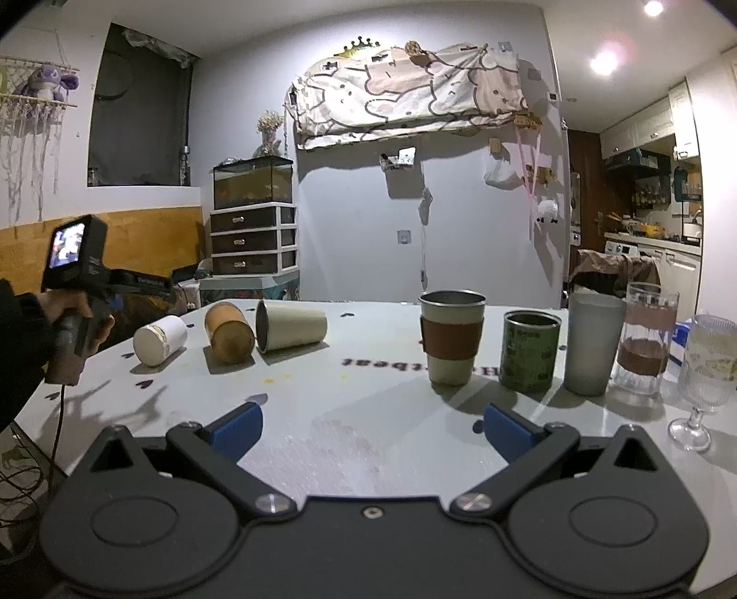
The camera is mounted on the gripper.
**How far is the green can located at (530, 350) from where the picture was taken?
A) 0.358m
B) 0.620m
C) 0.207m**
A

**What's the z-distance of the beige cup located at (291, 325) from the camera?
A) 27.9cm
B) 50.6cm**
B

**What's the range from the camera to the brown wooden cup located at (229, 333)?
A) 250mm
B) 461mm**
B

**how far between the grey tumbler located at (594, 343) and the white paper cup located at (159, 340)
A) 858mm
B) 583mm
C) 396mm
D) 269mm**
B

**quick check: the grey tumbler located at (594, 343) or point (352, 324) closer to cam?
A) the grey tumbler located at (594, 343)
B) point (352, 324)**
A

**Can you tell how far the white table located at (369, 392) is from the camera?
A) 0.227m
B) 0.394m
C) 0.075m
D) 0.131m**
B

